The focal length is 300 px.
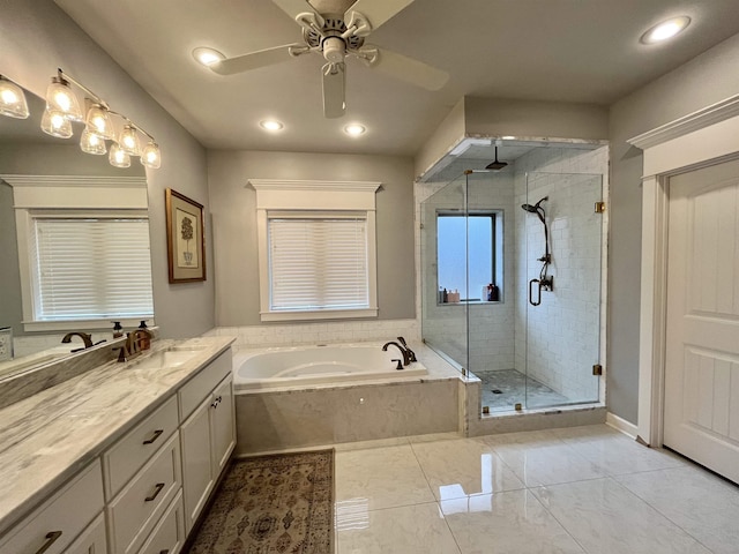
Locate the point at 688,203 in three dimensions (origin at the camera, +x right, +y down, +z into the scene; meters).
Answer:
(2.02, -0.46, 1.91)

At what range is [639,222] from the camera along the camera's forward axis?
2170 millimetres

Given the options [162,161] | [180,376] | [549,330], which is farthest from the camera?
[549,330]

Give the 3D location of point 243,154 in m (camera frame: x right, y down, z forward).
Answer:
(-1.29, -1.26, 3.10)

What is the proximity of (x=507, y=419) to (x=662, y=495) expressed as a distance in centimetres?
87

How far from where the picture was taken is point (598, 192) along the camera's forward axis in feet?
8.16

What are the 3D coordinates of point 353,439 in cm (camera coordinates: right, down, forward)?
(-12, 120, 223)

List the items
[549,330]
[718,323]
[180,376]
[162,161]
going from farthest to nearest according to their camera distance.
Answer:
[549,330] → [162,161] → [718,323] → [180,376]

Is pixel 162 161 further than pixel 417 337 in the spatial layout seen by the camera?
No

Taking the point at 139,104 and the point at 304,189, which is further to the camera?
the point at 304,189

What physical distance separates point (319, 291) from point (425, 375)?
4.81 feet

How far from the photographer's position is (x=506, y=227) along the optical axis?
355cm

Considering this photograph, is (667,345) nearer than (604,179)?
Yes

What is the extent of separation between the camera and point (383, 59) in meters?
1.28

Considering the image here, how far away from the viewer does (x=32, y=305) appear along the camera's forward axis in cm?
129

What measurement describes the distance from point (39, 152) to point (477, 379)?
2820 mm

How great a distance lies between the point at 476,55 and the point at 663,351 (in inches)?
90.3

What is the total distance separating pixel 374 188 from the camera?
325 cm

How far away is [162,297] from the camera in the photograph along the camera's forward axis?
2.14 meters

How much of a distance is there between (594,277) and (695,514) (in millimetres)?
1596

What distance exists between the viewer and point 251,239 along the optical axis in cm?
315

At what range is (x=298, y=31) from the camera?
5.00 feet

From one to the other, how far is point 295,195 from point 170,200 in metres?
1.16
